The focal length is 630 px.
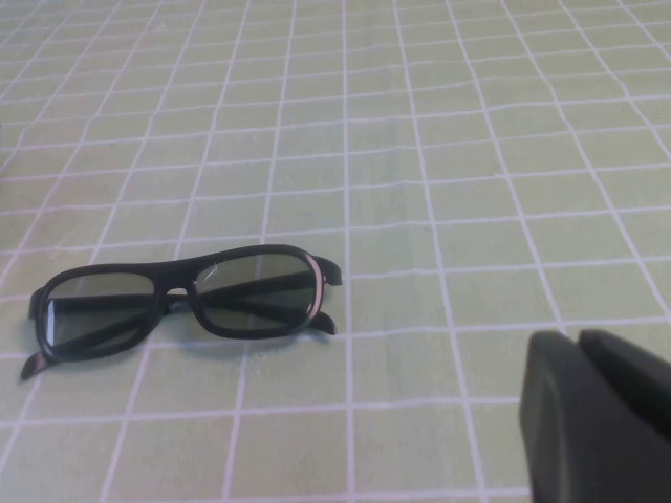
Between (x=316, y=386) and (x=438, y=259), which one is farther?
(x=438, y=259)

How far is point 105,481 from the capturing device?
25.4 centimetres

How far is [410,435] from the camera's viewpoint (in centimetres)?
25.9

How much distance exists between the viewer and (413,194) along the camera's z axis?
1.272 feet

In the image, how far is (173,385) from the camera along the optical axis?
28.7cm

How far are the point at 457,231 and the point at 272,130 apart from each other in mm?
176

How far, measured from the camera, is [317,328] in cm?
30.6

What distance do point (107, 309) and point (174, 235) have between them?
70mm

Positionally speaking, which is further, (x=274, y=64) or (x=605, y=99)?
(x=274, y=64)

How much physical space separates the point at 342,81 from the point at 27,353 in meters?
0.322

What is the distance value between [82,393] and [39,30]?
50.4cm

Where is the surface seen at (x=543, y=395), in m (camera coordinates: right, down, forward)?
(0.032, 0.020, 0.097)

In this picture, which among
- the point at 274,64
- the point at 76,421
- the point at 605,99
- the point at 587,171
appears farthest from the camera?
the point at 274,64

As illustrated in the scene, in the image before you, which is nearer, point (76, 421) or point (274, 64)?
point (76, 421)

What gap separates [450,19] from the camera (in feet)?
1.939

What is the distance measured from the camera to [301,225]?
0.373 meters

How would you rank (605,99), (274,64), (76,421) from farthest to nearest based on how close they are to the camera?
(274,64) → (605,99) → (76,421)

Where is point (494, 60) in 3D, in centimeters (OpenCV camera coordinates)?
(13.0, -16.6, 51.9)

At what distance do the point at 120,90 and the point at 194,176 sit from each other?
163 mm

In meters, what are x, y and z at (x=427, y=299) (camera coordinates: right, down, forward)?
(0.047, 0.017, 0.318)

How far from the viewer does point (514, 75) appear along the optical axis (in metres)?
0.496

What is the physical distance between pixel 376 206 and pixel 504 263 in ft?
0.283

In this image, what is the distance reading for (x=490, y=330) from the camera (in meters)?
0.299
